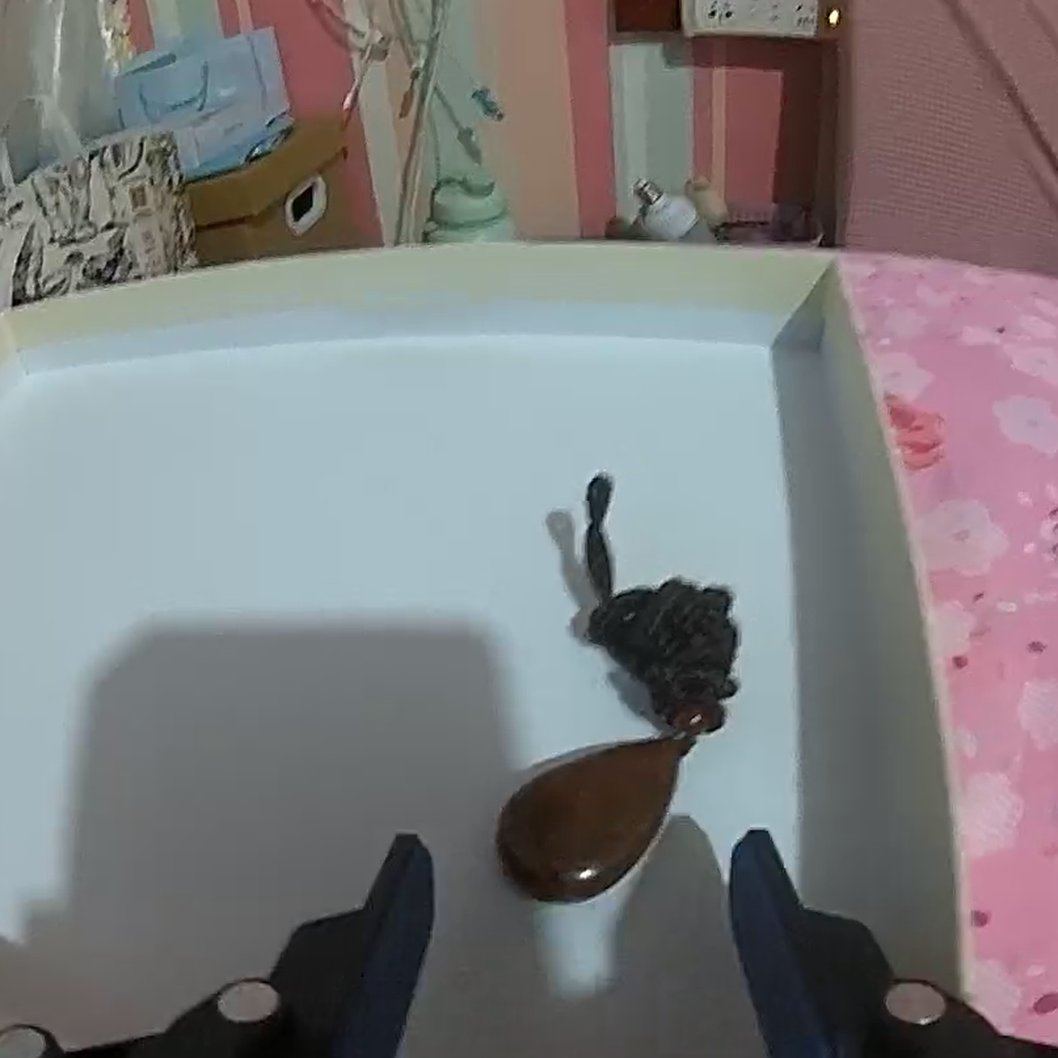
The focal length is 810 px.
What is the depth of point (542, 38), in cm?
69.4
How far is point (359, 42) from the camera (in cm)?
69.2
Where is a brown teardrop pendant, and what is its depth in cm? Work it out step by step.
Pixel: (577, 827)
Opposite edges: (502, 861), (674, 790)
Size in the image = √((674 − 502)² + (861 − 790)²) = 186 px
True size ≈ 3.2 cm
Distance = focal length × true size / size in the image = 810 × 3.2 / 186 = 13.9 cm
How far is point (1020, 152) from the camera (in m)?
0.63
